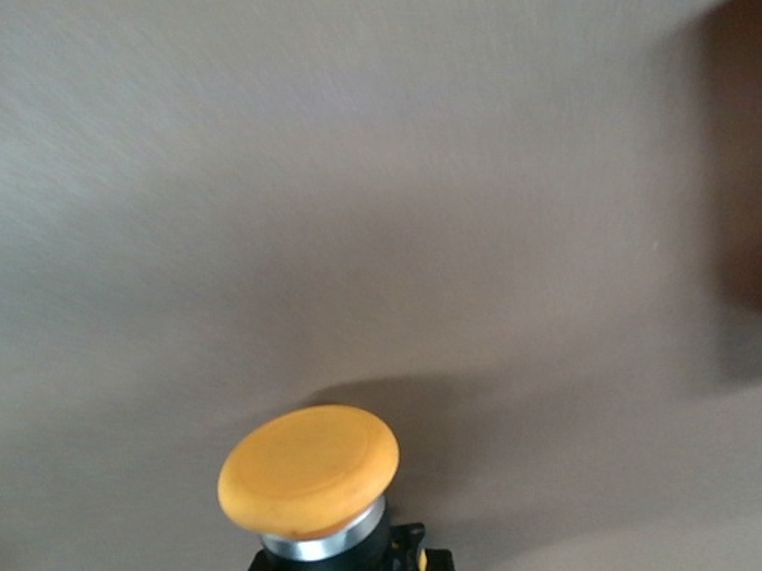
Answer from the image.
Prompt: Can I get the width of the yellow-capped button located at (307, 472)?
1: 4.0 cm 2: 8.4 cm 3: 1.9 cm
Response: 1

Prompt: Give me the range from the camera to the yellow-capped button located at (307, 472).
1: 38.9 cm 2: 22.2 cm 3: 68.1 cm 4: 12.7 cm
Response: 4

